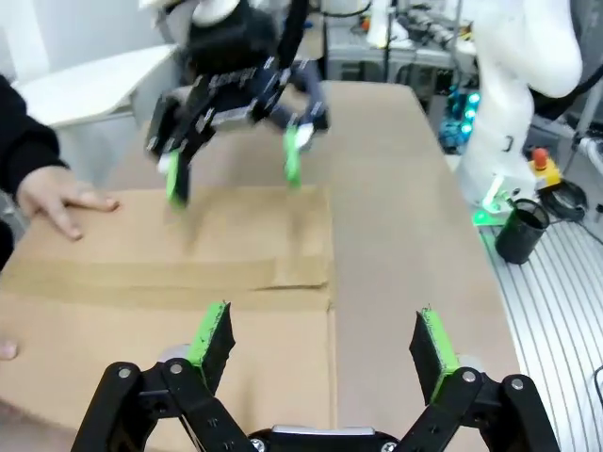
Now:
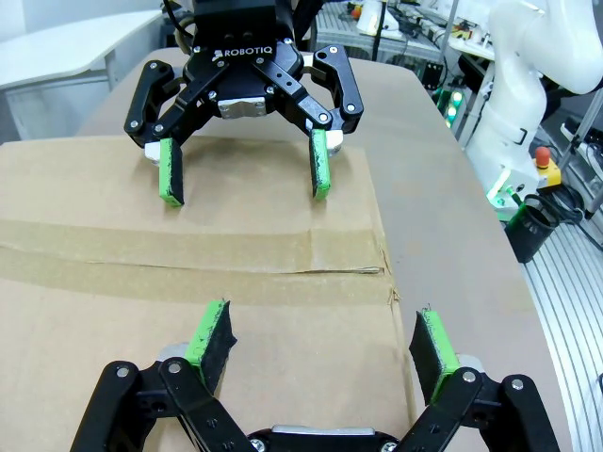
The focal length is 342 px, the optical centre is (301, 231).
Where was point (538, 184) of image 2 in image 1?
[535, 185]
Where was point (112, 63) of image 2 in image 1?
[136, 100]
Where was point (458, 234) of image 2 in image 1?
[430, 244]
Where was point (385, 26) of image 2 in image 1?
[394, 37]
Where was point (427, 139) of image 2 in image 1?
[413, 157]
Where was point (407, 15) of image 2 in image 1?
[417, 21]
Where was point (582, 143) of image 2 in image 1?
[584, 139]
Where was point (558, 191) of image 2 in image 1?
[560, 189]
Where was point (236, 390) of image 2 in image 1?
hidden
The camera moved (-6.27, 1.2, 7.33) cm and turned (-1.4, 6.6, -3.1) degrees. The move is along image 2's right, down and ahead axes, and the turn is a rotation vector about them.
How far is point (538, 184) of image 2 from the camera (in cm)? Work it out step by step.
Same point in image 1: (535, 185)
Lens distortion: too large to triangulate
Depth by eye ≈ 59.2 cm
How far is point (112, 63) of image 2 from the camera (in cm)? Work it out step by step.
Same point in image 1: (136, 100)
Lens distortion: too large to triangulate
Depth by eye ≈ 84.2 cm
